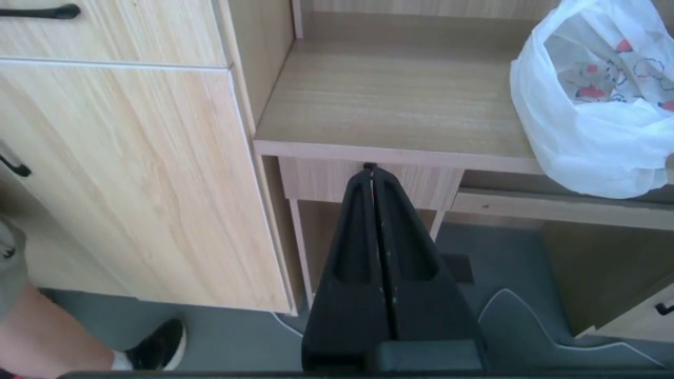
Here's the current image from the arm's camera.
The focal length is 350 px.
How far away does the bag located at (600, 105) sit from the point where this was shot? roughly 417 millimeters
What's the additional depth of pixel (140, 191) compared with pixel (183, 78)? roughly 172 millimeters
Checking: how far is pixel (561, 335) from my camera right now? roughly 1054 millimeters
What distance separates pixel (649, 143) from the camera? roughly 408 millimeters
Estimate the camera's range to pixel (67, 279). roughly 899 millimeters
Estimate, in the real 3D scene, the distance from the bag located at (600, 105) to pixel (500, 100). roughly 185 millimeters
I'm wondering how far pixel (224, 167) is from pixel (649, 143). roughly 570 millimeters
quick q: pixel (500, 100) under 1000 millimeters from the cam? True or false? true
